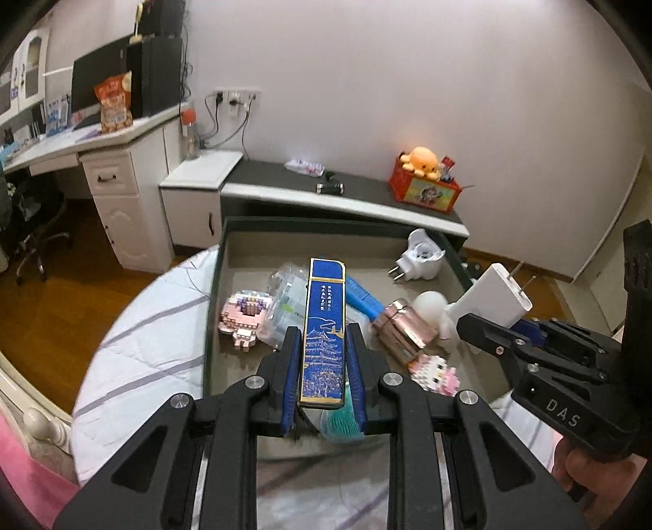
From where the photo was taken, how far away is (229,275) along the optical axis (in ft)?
0.876

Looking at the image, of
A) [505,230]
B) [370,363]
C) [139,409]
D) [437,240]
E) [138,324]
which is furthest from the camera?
[505,230]

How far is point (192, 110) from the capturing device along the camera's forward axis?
2.987ft

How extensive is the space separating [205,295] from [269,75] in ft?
3.731

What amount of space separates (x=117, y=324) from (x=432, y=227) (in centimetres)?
114.9

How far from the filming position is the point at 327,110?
1037 millimetres

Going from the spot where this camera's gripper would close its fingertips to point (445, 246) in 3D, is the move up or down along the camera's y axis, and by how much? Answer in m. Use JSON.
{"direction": "up", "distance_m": 0.064}

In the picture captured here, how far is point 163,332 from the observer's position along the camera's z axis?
0.678ft

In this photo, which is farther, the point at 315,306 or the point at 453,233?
the point at 453,233

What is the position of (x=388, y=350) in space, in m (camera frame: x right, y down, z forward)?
(0.066, 0.079, 0.225)

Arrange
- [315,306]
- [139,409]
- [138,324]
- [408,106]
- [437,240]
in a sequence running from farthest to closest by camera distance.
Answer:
[408,106]
[437,240]
[138,324]
[139,409]
[315,306]

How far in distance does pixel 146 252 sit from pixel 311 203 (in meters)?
0.805

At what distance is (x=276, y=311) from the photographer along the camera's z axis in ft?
0.594

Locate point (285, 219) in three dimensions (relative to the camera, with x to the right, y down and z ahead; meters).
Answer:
(-0.039, -0.055, 0.276)

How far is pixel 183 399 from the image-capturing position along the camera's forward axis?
0.065m

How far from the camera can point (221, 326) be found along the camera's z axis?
20.3 centimetres

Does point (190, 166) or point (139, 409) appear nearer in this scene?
point (139, 409)

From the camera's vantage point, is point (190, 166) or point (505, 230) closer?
point (190, 166)

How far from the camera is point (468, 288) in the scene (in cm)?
26.1

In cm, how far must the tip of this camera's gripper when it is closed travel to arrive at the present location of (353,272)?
18.6

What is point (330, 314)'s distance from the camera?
0.394 feet

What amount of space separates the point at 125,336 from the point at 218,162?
108.5 cm

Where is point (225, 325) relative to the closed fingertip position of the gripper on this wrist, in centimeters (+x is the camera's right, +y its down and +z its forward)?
(-8.2, 1.4, 7.3)

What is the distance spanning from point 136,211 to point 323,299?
1.053 m

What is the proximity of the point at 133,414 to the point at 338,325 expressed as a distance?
0.197 m

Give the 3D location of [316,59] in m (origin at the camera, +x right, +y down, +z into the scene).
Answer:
(-0.014, -0.946, 0.846)

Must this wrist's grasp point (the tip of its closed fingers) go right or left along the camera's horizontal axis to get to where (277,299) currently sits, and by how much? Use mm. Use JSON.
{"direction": "left", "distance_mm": 32}
